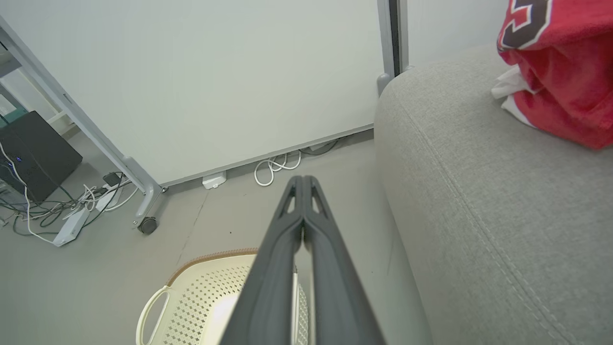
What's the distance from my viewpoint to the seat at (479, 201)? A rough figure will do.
210 mm
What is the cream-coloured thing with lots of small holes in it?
It's a basket.
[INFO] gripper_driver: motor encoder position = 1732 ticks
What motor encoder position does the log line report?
The log line reports an encoder position of 1732 ticks.
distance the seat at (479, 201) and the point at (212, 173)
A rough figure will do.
894 mm
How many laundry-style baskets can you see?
I can see one basket.
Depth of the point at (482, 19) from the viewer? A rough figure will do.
616 mm
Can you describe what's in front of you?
I'm looking down at a grey floor, with a grey upholstered seat on the right that has red fabric lying on it. A cream basket sits below my gripper, and a large white board on a wheeled metal frame stands behind it. On the left there is a dark box-like object with a tangle of cables and a power strip near it.
